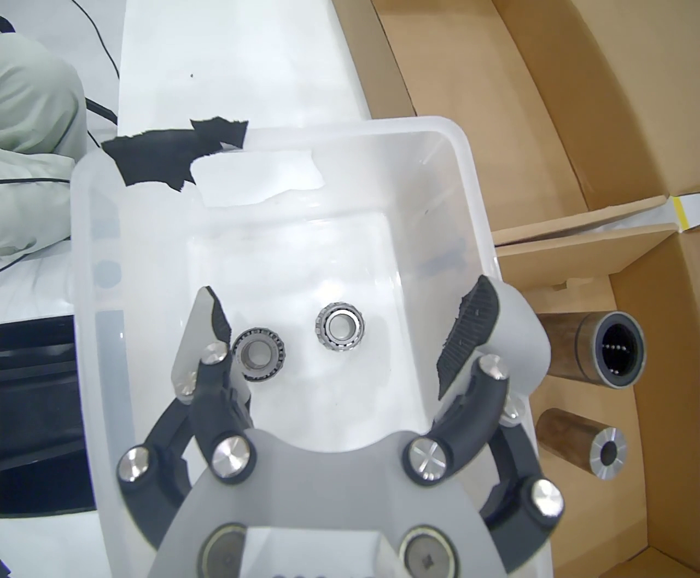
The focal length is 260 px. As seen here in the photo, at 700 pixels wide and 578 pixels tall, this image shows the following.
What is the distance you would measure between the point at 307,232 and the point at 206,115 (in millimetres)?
141

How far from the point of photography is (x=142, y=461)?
0.223ft

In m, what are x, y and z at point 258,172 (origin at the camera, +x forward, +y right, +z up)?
(0.148, -0.047, 0.061)

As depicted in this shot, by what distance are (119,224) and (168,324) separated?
87 mm

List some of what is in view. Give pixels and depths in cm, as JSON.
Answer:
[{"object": "bearing", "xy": [340, 328], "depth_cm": 20.3}]

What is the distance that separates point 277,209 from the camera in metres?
0.199

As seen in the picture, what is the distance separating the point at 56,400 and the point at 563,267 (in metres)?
0.730

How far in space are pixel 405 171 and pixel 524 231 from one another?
86 mm

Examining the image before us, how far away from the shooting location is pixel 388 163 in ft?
0.524

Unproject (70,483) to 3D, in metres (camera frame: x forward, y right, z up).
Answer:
(0.393, -0.457, -0.344)

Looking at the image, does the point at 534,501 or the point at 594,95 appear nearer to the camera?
the point at 534,501

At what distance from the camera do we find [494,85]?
0.258 meters

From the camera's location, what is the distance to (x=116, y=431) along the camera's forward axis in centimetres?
10.7

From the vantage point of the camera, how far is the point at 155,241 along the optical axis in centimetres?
19.2

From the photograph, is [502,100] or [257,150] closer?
[257,150]

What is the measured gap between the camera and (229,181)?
15.1cm

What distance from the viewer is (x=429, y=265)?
0.179 metres

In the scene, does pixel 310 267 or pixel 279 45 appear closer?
pixel 310 267
